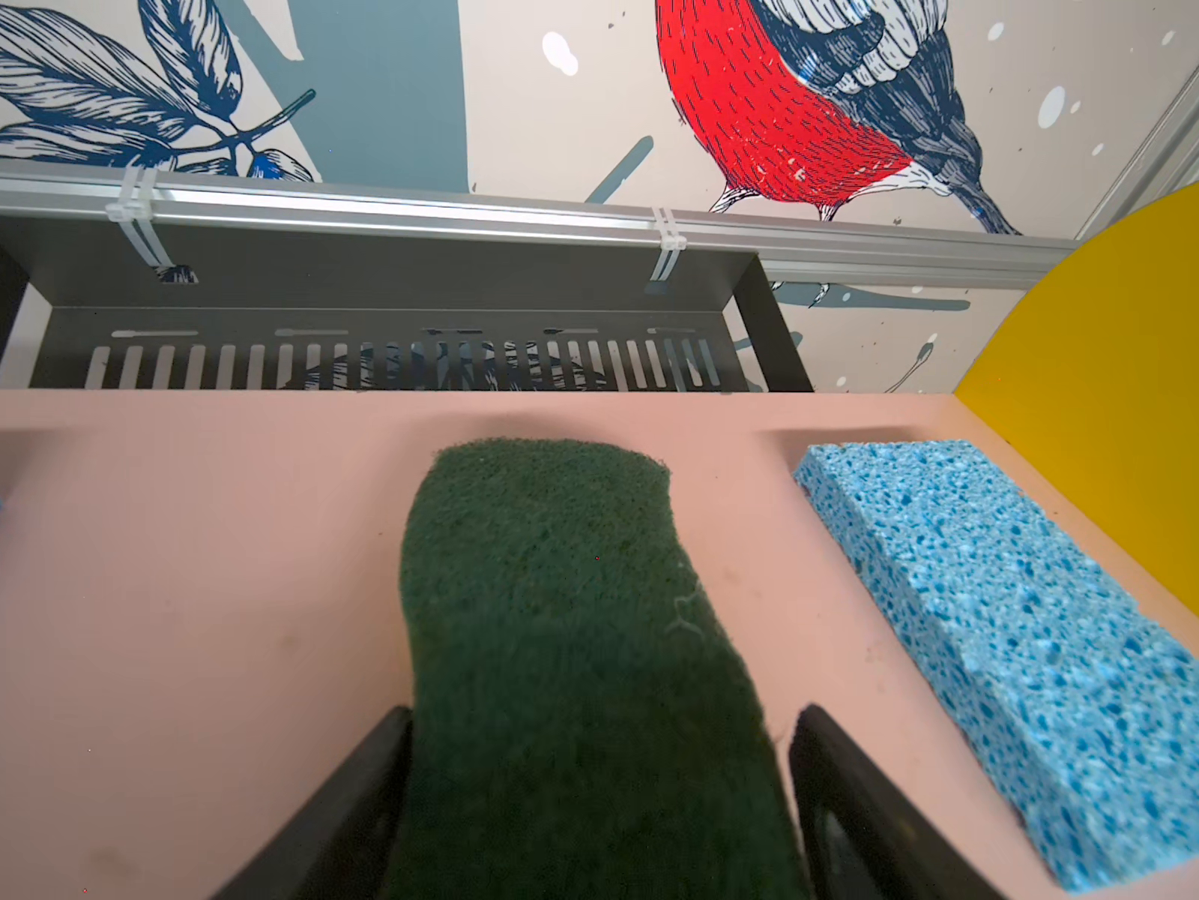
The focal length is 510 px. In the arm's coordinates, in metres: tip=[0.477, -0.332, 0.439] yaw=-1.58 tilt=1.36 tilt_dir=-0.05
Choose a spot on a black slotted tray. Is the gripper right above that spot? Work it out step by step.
Black slotted tray: at (384, 295)
Spot straight below the gripper: (584, 775)
Gap right in the image ≈ -0.122 m
Gap up in the image ≈ 0.244 m
Image right, in the arm's axes = (cos(yaw), sin(yaw)) = (cos(-1.58), sin(-1.58)) = (-0.009, -1.000)
Image up, in the arm's axes = (-sin(yaw), cos(yaw)) = (1.000, -0.009)
Move = gap right × image right + gap up × image up = -0.122 × (-0.009, -1.000) + 0.244 × (1.000, -0.009) = (0.245, 0.120) m
New position = tip + move = (0.477, -0.332) + (0.245, 0.120) = (0.722, -0.212) m
Length of the move = √(0.245² + 0.120²) = 0.273 m
Lined up (within 0.02 m)? 0.273 ≥ 0.02, so no
